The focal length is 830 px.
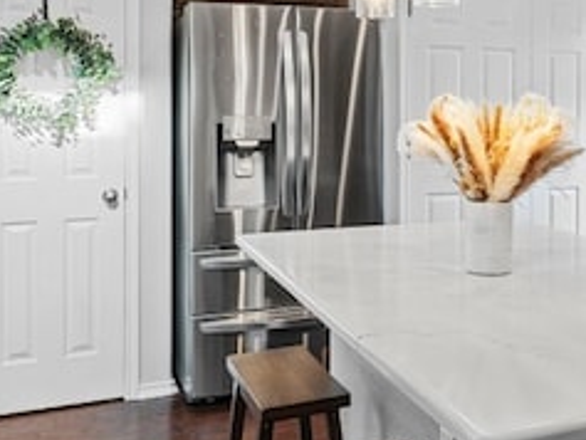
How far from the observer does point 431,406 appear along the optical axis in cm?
126

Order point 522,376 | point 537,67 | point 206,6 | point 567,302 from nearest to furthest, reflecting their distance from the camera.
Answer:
point 522,376 < point 567,302 < point 206,6 < point 537,67

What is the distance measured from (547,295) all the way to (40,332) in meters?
2.77

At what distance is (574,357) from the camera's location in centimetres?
140

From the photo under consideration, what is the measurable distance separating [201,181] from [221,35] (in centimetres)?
68

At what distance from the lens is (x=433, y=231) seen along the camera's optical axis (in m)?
2.82

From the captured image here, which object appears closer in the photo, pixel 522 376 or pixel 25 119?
pixel 522 376

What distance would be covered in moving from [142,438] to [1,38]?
5.98ft

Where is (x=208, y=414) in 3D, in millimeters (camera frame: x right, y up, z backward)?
(-354, -855, -3940)

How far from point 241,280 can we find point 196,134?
0.72 meters

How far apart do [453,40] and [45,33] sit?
206 centimetres

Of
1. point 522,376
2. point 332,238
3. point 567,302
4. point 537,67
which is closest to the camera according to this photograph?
point 522,376

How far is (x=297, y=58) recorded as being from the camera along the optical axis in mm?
3977

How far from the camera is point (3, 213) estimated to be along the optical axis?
154 inches

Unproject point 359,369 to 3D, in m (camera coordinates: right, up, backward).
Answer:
(0.21, -0.44, -2.56)

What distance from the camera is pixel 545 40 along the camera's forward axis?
15.0ft

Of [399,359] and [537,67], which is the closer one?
[399,359]

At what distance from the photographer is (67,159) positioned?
3.96m

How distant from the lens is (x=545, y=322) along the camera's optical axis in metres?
1.63

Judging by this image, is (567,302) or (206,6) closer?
(567,302)

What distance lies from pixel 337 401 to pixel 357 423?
0.42 m

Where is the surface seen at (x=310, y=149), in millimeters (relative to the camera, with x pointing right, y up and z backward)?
(93, 346, -4047)

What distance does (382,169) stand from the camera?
14.4 ft
